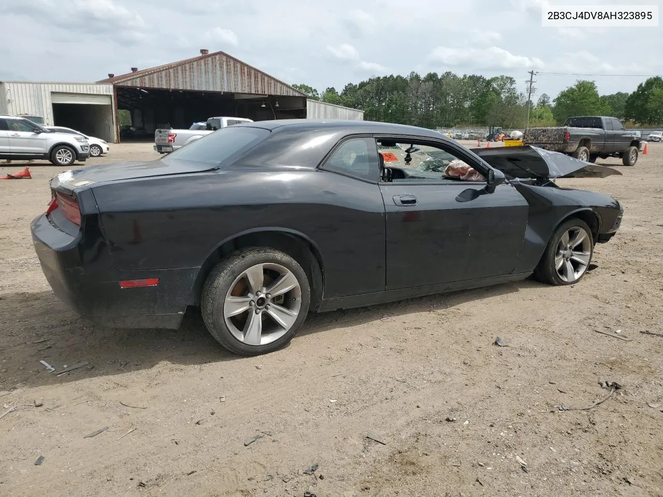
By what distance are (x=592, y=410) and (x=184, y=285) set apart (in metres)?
2.55

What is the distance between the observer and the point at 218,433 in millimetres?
2646

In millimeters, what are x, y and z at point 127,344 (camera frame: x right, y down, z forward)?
(-1456, 686, 3607)

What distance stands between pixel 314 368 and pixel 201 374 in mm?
728

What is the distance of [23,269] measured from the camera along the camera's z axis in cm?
528

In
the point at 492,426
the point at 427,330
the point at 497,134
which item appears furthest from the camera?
the point at 497,134

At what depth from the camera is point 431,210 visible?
3.98 m

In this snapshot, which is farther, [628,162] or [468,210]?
[628,162]

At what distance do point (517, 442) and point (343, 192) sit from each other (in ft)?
6.32

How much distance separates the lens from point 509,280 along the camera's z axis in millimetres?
4766

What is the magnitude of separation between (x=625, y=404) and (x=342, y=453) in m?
1.77

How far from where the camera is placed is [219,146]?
3.85 m

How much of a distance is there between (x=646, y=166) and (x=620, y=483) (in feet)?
74.6

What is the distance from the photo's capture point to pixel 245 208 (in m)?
3.22

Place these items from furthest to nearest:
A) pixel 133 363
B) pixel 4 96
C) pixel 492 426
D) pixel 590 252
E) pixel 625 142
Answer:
pixel 4 96 → pixel 625 142 → pixel 590 252 → pixel 133 363 → pixel 492 426

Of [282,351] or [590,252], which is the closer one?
[282,351]

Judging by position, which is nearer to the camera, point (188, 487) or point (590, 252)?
point (188, 487)

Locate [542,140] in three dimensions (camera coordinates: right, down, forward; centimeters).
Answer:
(774, -398, 1852)

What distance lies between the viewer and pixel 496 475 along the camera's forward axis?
235 cm

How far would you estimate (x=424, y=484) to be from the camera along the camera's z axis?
7.54ft

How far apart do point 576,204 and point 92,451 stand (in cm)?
463

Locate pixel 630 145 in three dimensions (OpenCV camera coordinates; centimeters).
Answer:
(1224, -423, 2067)

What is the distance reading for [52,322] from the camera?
390 centimetres
